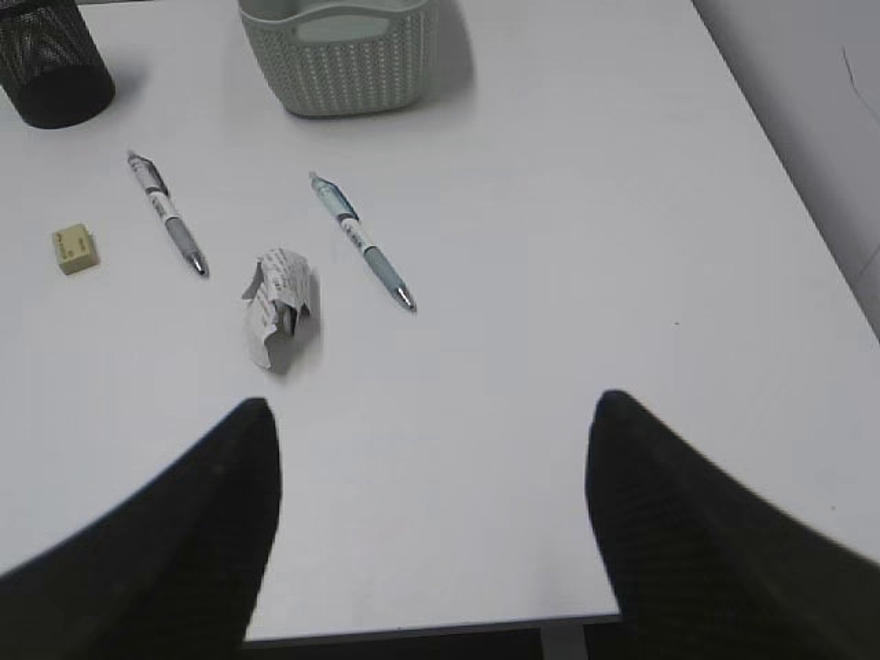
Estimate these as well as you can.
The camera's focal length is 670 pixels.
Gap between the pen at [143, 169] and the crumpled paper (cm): 3.2 centimetres
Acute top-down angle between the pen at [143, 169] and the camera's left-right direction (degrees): 57°
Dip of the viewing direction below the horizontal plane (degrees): 55°
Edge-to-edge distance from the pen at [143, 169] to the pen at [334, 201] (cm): 8.9 centimetres
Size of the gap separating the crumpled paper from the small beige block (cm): 10.6 centimetres
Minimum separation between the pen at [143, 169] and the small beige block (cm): 4.4 centimetres
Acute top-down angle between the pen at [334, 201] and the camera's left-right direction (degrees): 59°
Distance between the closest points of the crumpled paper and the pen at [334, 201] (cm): 3.8 centimetres
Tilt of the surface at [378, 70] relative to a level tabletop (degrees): 83°
